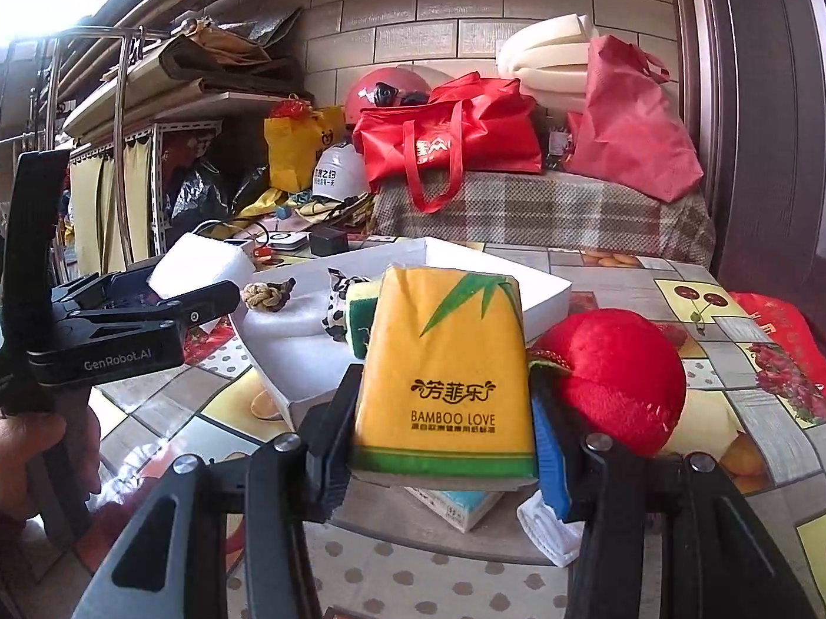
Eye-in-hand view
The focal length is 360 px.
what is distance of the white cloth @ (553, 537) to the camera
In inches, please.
5.1
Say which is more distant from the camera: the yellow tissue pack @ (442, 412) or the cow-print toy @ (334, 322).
cow-print toy
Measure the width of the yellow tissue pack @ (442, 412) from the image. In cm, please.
4.7
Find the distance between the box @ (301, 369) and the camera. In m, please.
0.286
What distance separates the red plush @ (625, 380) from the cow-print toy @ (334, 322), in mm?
271
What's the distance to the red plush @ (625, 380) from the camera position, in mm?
94
